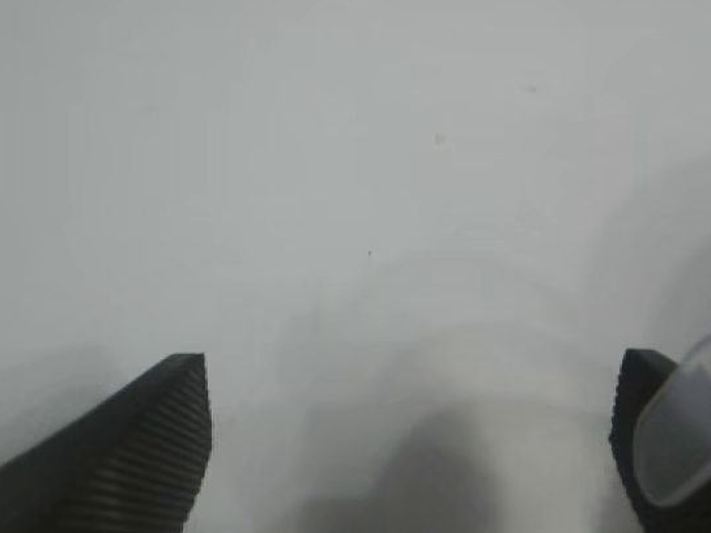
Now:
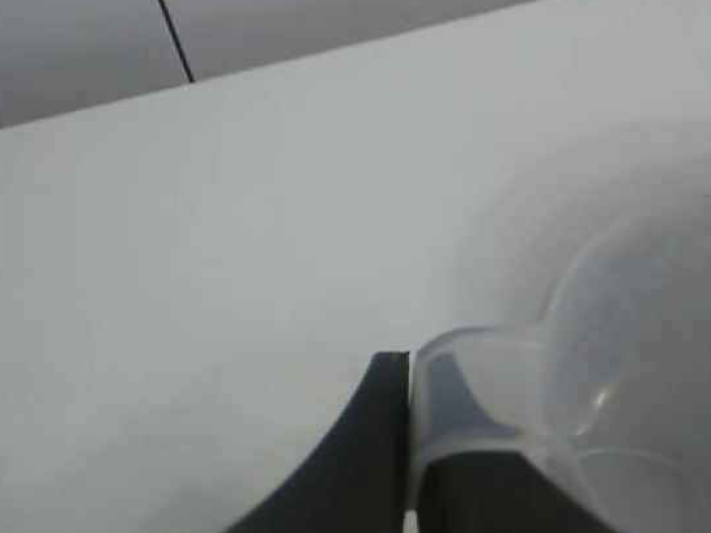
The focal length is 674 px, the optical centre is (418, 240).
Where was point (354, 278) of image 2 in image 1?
[454, 263]
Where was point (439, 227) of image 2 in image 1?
[564, 227]
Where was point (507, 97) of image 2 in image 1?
[643, 92]
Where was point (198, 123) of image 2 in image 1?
[260, 12]
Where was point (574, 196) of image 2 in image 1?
out of view
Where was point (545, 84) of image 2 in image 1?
[687, 90]
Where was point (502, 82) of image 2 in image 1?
[636, 74]
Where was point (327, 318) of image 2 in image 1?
[416, 307]
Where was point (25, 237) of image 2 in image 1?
[11, 87]
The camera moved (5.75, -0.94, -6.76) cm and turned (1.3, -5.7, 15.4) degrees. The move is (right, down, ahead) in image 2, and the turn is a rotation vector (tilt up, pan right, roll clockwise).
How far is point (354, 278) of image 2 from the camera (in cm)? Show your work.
Same point in image 1: (454, 263)
Lens distortion: small
Without the rotation = (454, 263) rotated by (-1.3, 5.7, -15.4) degrees = (528, 259)
Shift in x = 528 - 354 = 174 px
Pixels from centre = 528 - 418 = 110 px
Depth = (focal length * move right - pixels from centre * move ahead) / shift = (674 * 5.75 - 110 * (-6.76)) / 174 = (3875.5 - (-743.6)) / 174 = 4619.1 / 174 = 26.5 cm
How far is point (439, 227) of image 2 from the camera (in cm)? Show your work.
Same point in image 1: (564, 227)
Lens distortion: small
Without the rotation = (564, 227) rotated by (-1.3, 5.7, -15.4) degrees = (628, 194)
Shift in x = 628 - 439 = 189 px
Pixels from centre = 628 - 418 = 210 px
Depth = (focal length * move right - pixels from centre * move ahead) / shift = (674 * 5.75 - 210 * (-6.76)) / 189 = (3875.5 - (-1419.6)) / 189 = 5295.1 / 189 = 28.0 cm
